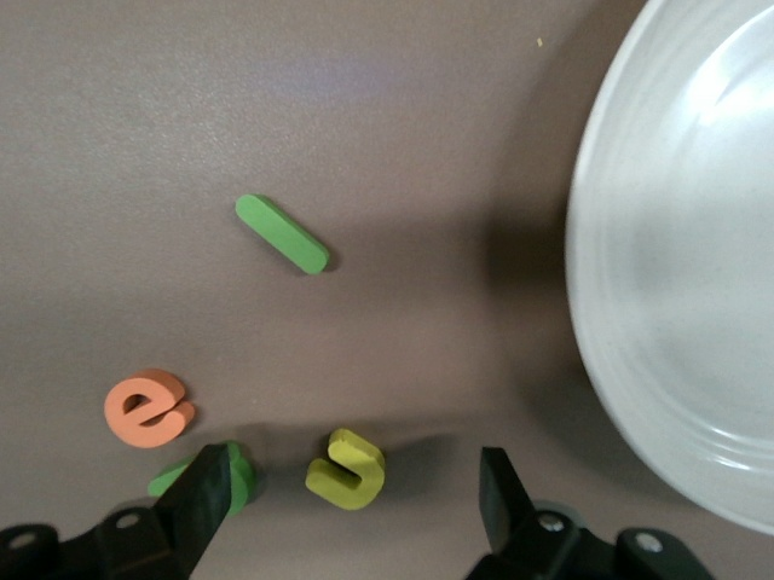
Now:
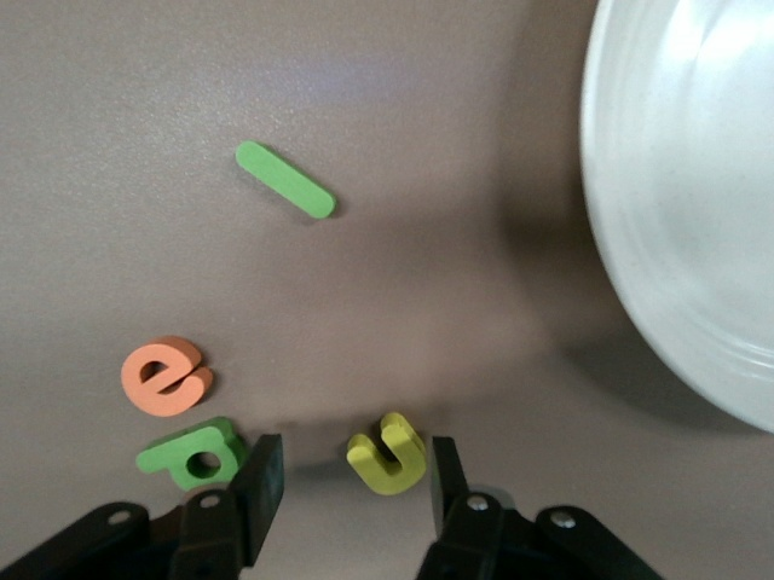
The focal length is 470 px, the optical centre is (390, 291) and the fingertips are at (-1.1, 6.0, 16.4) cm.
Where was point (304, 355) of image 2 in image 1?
[285, 397]
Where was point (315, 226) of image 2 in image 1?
[306, 278]
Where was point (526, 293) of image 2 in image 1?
[496, 333]
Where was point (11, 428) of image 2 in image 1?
out of view
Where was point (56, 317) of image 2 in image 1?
[45, 341]
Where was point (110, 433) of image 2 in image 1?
[89, 458]
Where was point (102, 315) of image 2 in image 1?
[90, 344]
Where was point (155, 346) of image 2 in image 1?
[139, 379]
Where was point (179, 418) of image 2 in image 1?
[159, 450]
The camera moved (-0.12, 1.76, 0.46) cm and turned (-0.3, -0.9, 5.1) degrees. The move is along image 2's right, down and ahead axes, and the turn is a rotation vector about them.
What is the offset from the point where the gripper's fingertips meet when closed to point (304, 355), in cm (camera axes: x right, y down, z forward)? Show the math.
Same point in image 1: (285, 397)
Lens distortion: small
Without the rotation = (285, 397) rotated by (0.3, 0.9, -5.1) degrees = (303, 403)
Shift in y = 403 − 355 = 48 px
Pixels from centre = 403 − 291 = 112 px
Depth = (focal length × move down − pixels from centre × move ahead) / shift = (470 × 1.76 − 112 × 0.46) / 48 = (827.2 − 51.52) / 48 = 775.68 / 48 = 16.2 cm
Right of the camera = (x − centre x) × depth / focal length = (304 − 390) × 16.2 / 470 = -3.0 cm
Down from the camera = (y − centre y) × depth / focal length = (355 − 291) × 16.2 / 470 = 2.2 cm
Offset = (right, down, depth) − fingertips = (-3.0, 2.2, 16.2) − (-1.1, 6.0, 16.4) = (-1.9, -3.8, -0.2) cm
Between the fingers? no
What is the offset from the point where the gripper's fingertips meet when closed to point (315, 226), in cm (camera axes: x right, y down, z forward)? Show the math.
Same point in image 1: (306, 278)
Lens distortion: small
Without the rotation = (306, 278) rotated by (0.3, 0.9, -5.1) degrees = (313, 283)
Shift in y = 283 − 226 = 57 px
Pixels from centre = 283 − 291 = -8 px
Depth = (focal length × move down − pixels from centre × move ahead) / shift = (470 × 1.76 − (-8) × 0.46) / 57 = (827.2 − (-3.68)) / 57 = 830.88 / 57 = 14.6 cm
Right of the camera = (x − centre x) × depth / focal length = (315 − 390) × 14.6 / 470 = -2.3 cm
Down from the camera = (y − centre y) × depth / focal length = (226 − 291) × 14.6 / 470 = -2.0 cm
Offset = (right, down, depth) − fingertips = (-2.3, -2.0, 14.6) − (-1.1, 6.0, 16.4) = (-1.2, -8.0, -1.8) cm
Between the fingers? no
